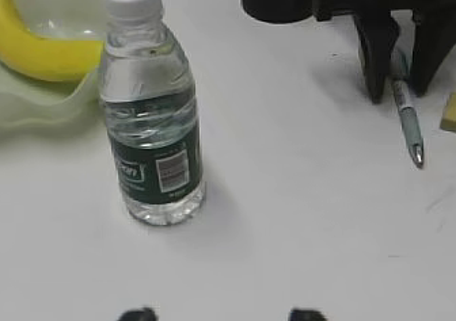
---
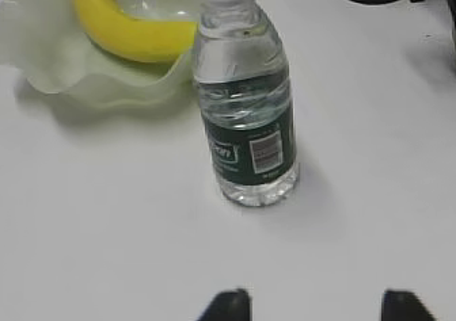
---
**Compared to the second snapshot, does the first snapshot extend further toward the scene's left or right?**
right

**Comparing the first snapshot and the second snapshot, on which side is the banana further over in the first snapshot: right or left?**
left

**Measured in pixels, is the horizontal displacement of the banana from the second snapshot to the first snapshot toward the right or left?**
left

